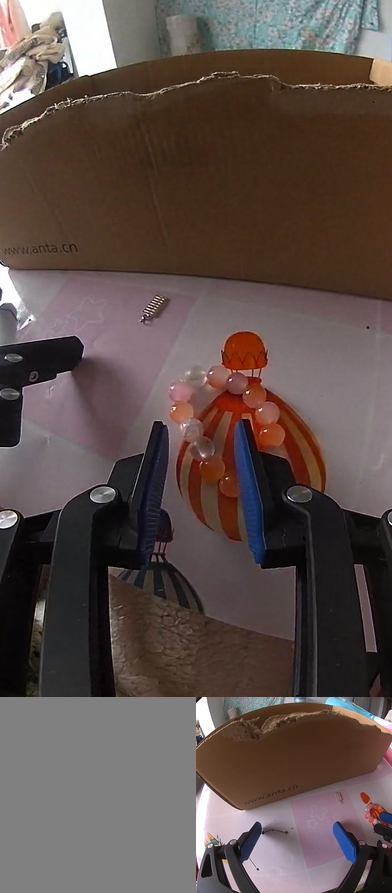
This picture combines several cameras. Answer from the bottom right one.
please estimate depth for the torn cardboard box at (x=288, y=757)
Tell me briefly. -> Estimated at 7.5 centimeters.
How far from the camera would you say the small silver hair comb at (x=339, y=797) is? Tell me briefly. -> 13.0 centimeters from the camera.
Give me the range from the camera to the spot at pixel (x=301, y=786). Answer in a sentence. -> The spot at pixel (x=301, y=786) sits about 12.2 centimeters away.
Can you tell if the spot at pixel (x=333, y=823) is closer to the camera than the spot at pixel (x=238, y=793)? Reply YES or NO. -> NO
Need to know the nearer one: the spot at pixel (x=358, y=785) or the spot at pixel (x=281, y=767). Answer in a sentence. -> That's the spot at pixel (x=281, y=767).
